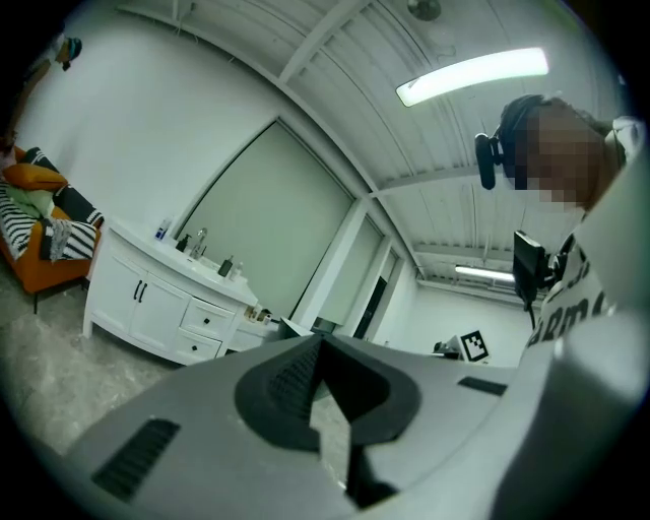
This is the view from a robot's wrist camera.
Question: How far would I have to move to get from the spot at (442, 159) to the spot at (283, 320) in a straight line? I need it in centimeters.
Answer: 241.3 cm

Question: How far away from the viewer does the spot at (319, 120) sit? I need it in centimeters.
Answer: 139.9 cm

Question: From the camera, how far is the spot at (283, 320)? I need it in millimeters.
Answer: 1236 mm

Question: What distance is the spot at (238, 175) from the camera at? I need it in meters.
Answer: 1.318 m

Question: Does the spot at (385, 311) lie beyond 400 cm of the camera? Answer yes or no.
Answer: No

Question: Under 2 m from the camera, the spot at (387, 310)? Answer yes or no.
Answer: No

